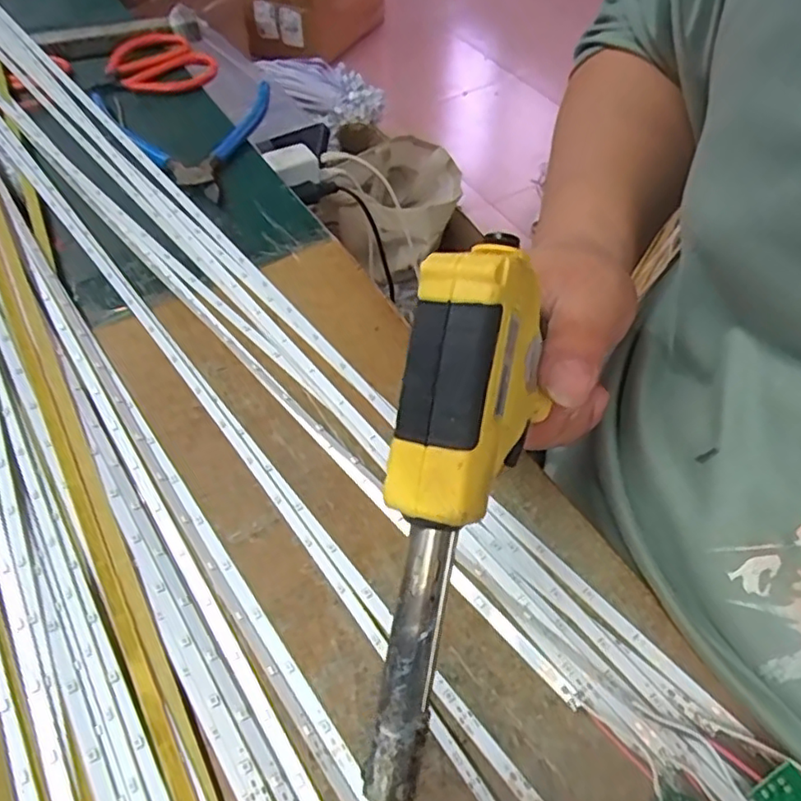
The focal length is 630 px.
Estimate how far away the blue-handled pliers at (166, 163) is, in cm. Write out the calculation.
Edges: (90, 97), (270, 88)
Physical size parallel to the image plane ≈ 13.0 cm
Size in the image = sqrt((270 - 90)^2 + (97 - 88)^2) = 180 px
Depth = focal length * physical size / size in the image = 630 * 13.0 / 180 = 45.5 cm
